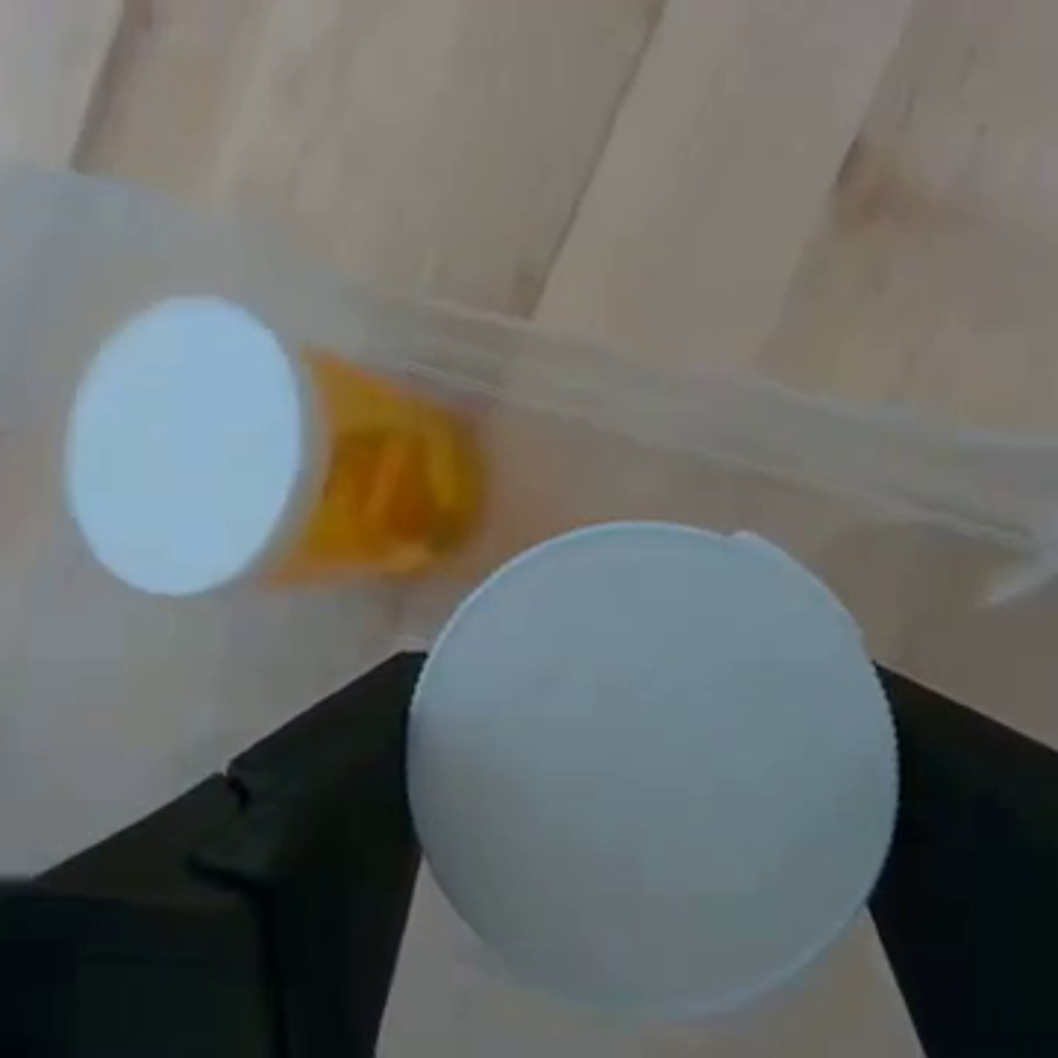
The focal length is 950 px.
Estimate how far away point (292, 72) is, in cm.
21.2
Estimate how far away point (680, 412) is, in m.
0.184
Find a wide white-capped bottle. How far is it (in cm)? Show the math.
Position in the image: (653, 768)
Opposite edges: (409, 768), (894, 768)
Size in pixels = 894 - 409 = 485 px
Real size ~ 4.1 cm
Depth = focal length * real size / size in pixels = 950 * 4.1 / 485 = 8.0 cm
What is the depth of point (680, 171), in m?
0.184
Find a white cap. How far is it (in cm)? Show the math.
Position in the image: (486, 853)
Opposite edges: (409, 771), (897, 771)
Size in pixels = 897 - 409 = 488 px
Real size ~ 4.2 cm
Depth = focal length * real size / size in pixels = 950 * 4.2 / 488 = 8.2 cm
